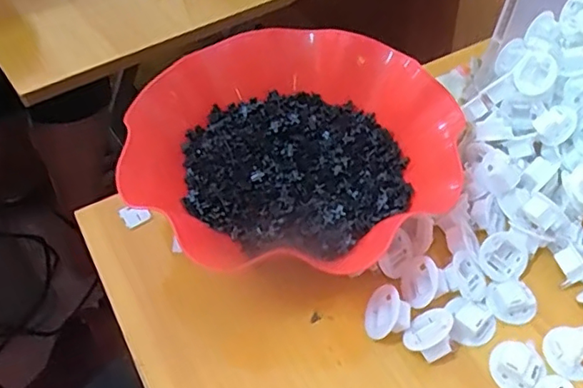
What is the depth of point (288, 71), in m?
0.36
